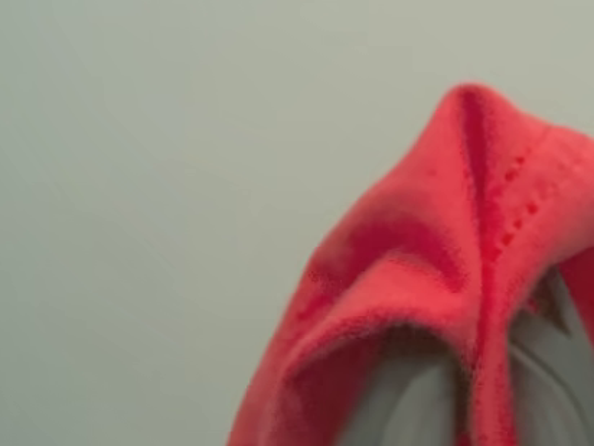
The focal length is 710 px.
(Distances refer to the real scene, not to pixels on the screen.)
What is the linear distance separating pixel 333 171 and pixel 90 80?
21.9cm

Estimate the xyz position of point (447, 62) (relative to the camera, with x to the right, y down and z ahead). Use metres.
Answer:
(0.126, -0.135, 0.578)

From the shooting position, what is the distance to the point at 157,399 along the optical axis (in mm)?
750

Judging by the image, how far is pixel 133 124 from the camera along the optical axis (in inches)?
25.66

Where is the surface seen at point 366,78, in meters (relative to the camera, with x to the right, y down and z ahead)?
(0.059, -0.122, 0.596)

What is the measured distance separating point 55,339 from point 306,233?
26.9 centimetres

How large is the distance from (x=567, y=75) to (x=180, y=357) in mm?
449

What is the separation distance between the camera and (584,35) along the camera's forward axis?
54.6cm

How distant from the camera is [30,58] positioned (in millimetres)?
646

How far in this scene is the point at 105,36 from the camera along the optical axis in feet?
2.055

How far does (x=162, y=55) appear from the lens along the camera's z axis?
2.044ft

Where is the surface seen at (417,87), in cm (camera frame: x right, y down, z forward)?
(10.1, -11.5, 59.0)

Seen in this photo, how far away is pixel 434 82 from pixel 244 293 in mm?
266

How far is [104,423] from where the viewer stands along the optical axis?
772 mm

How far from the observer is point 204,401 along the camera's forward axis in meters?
0.742

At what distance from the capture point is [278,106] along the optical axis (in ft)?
2.034
